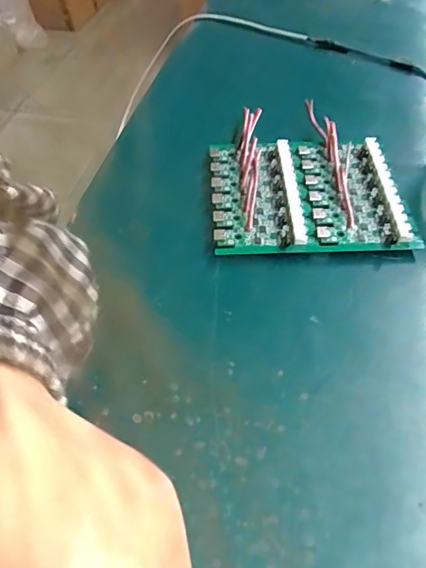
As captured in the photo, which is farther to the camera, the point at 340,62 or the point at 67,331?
the point at 340,62

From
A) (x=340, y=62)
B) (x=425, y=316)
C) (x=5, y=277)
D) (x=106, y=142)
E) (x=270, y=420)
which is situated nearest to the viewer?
(x=5, y=277)

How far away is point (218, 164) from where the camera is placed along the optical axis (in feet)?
1.079

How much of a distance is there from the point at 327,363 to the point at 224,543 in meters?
0.103

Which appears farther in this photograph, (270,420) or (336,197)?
(336,197)

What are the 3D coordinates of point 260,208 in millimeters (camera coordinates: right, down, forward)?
(31, -49, 300)

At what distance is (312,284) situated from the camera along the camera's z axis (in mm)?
275

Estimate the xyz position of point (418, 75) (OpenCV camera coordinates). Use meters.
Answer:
(0.174, -0.177, 0.399)

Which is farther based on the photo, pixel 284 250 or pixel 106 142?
pixel 106 142

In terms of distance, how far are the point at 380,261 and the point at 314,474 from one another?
0.136 m

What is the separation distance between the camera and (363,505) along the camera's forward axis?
20.2cm

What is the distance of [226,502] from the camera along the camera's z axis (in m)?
0.203

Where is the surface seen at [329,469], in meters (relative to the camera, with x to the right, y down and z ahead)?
(0.053, 0.085, 0.211)

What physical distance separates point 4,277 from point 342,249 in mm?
194

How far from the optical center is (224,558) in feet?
0.621

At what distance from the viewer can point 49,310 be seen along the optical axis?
188 mm

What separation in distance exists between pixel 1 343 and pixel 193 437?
0.106 meters

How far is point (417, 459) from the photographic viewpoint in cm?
21.2

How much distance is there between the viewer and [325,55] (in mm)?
437

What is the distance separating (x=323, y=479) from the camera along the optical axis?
8.19 inches

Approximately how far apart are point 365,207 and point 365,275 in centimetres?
4.8

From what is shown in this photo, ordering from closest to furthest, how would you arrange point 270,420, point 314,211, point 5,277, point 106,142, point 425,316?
point 5,277 → point 270,420 → point 425,316 → point 314,211 → point 106,142

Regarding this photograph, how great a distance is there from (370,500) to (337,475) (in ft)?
0.055
